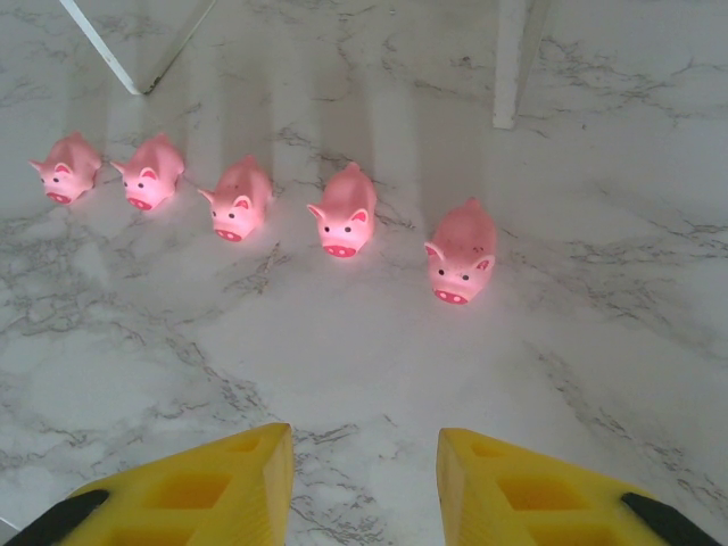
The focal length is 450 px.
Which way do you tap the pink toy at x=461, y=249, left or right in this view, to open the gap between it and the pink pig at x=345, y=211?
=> Right
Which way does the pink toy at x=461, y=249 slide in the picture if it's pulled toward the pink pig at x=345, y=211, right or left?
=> Left
